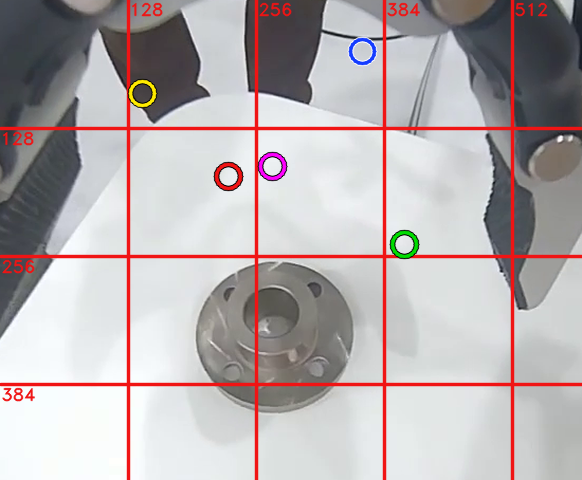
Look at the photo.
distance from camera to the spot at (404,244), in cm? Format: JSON {"result_cm": 20.7}
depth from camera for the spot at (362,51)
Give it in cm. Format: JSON {"result_cm": 112.2}
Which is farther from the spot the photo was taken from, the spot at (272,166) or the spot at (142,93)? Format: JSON {"result": "spot at (142,93)"}
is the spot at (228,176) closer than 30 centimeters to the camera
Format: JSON {"result": true}
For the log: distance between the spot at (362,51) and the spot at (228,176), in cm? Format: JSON {"result_cm": 97.9}
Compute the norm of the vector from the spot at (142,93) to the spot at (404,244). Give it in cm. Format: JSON {"result_cm": 72.2}
